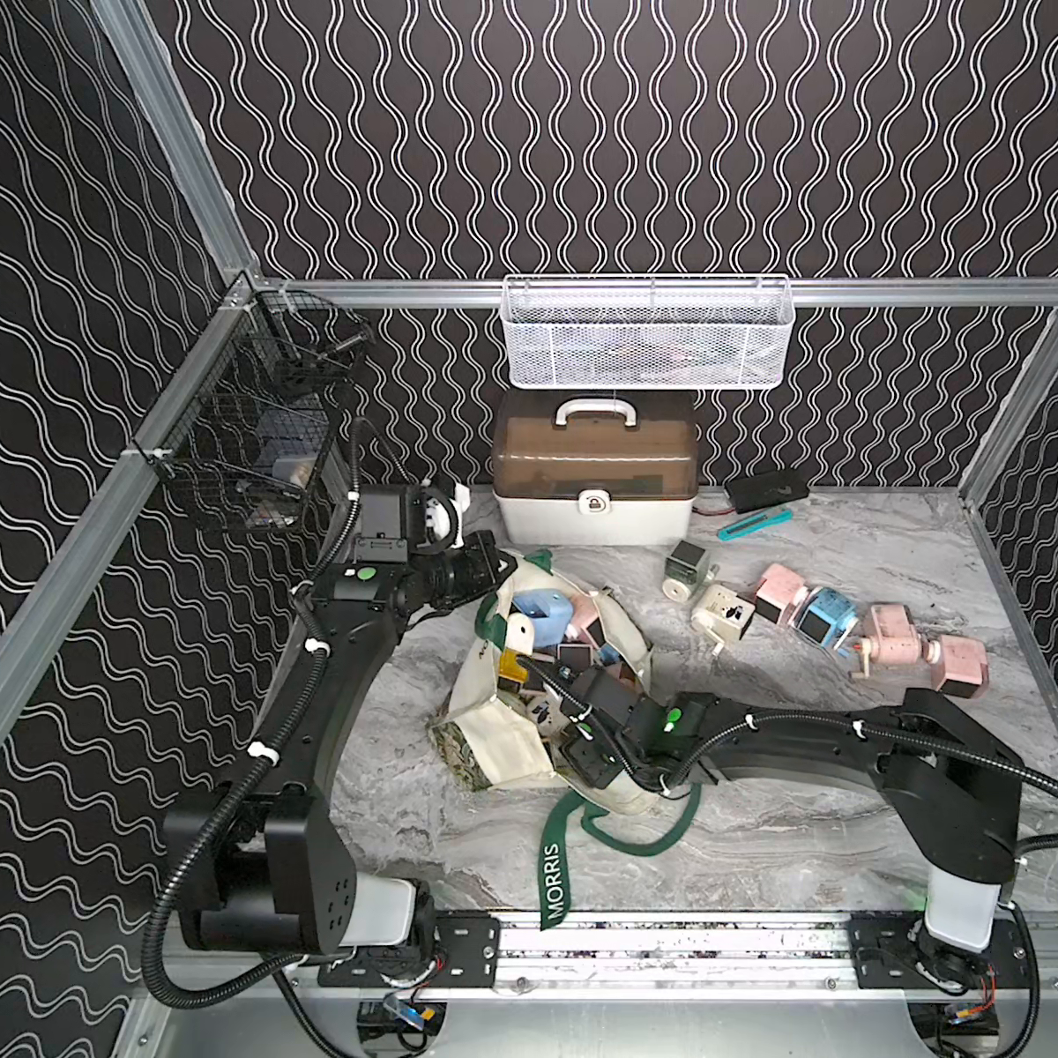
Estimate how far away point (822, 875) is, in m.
0.819
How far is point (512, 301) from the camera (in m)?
0.937
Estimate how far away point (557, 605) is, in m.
0.910
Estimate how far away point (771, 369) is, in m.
0.923
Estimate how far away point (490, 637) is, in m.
0.749
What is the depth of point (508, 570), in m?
0.801
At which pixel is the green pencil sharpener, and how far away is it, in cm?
(686, 565), 101.5 cm
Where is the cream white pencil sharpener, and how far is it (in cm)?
(719, 614), 100.3 cm
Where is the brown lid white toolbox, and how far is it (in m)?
(589, 467), 1.092 m
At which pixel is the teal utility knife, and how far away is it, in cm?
(747, 525), 116.6 cm
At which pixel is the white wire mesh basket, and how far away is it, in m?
(730, 327), 0.611 m
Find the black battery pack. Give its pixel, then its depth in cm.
(757, 492), 120.1 cm
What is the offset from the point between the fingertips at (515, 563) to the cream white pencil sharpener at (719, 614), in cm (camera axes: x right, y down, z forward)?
28.3, 7.8, 17.6
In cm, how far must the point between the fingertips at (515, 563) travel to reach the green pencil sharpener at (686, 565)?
29.9
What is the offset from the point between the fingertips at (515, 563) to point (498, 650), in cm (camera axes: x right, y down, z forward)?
-0.9, 10.0, -6.5
